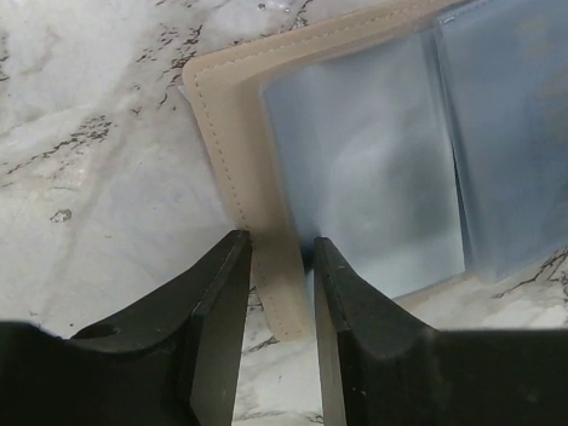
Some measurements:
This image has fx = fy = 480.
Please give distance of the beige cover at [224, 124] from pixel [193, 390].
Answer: 7.8 cm or so.
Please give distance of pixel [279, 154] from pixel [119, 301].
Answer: 7.2 cm or so.
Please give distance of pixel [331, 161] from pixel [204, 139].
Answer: 3.8 cm or so.
